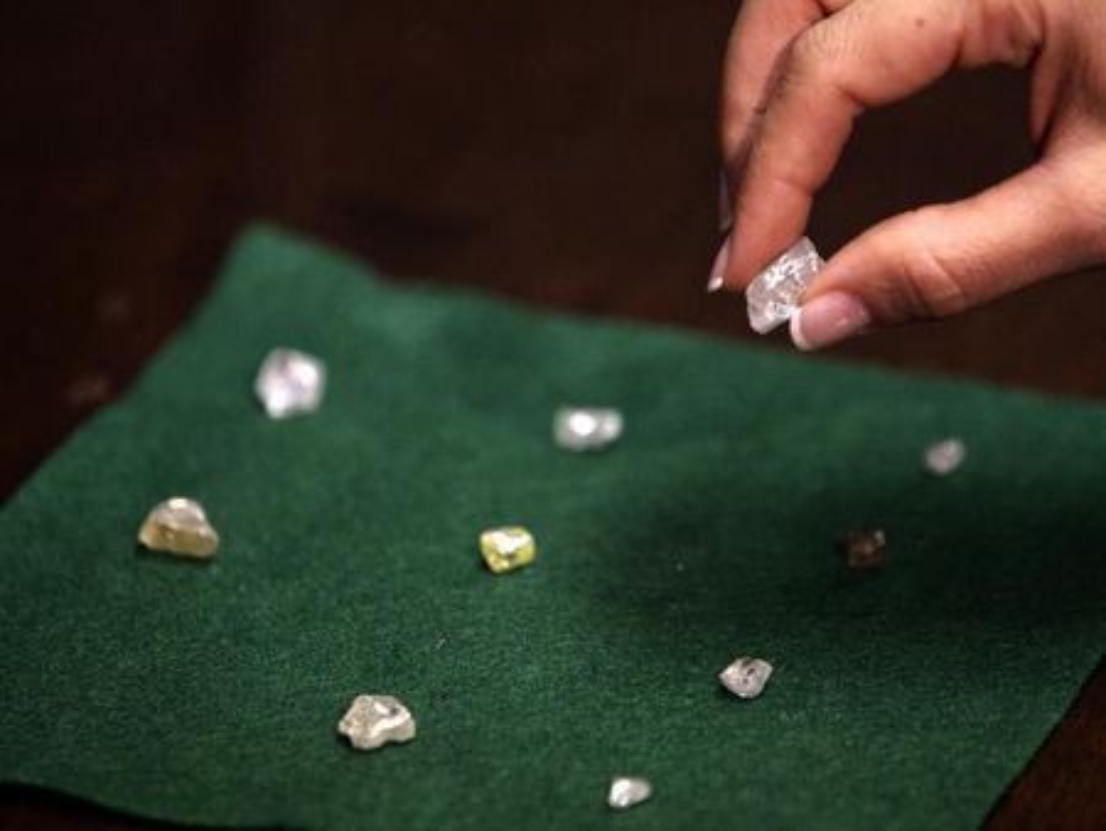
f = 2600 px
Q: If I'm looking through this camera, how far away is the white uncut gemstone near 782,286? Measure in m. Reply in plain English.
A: Measured from the camera, the white uncut gemstone near 782,286 is 0.446 m away.
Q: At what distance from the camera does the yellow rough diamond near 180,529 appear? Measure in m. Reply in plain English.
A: As far as I can tell, the yellow rough diamond near 180,529 is 0.474 m from the camera.
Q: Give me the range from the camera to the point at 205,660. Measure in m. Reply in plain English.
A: The point at 205,660 sits 0.448 m from the camera.
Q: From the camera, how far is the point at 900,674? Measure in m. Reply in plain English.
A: The image puts the point at 900,674 at a depth of 0.439 m.
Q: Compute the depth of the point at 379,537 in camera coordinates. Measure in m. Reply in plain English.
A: The depth of the point at 379,537 is 0.485 m.
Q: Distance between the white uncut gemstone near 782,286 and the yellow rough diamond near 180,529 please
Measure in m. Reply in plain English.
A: Between the white uncut gemstone near 782,286 and the yellow rough diamond near 180,529, the distance is 0.119 m.
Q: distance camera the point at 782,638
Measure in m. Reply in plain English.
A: In this image, the depth of the point at 782,638 is roughly 0.451 m.
